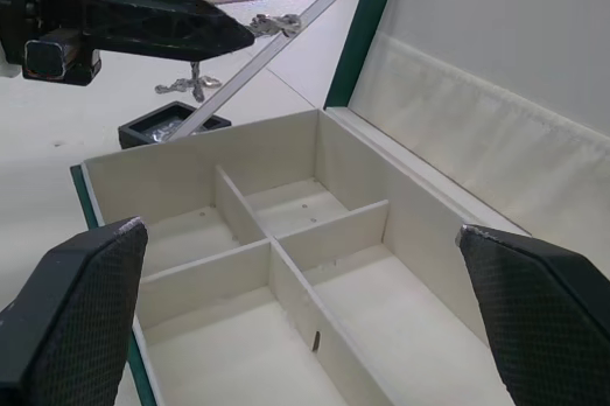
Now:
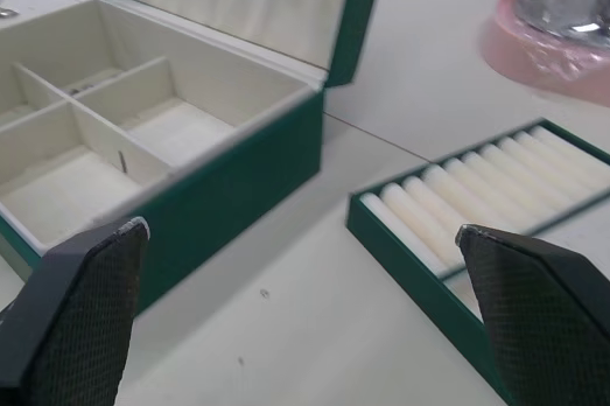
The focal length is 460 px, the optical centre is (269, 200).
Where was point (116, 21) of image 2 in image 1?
[334, 138]
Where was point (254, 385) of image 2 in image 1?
out of view
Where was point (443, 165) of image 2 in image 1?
out of view
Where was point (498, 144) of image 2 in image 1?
out of view
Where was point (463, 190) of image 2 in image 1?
out of view
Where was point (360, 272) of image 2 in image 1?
out of view
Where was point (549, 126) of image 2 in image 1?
out of view
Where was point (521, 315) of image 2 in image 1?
on the gripper
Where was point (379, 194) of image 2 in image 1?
out of view
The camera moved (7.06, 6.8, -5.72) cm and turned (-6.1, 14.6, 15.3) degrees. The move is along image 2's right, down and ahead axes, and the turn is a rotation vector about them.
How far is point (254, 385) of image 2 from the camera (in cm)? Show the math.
Same point in image 1: out of view, so can't triangulate
Depth ≈ 19.0 cm
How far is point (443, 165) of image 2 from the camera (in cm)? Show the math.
Same point in image 1: out of view, so can't triangulate
Depth ≈ 26.3 cm
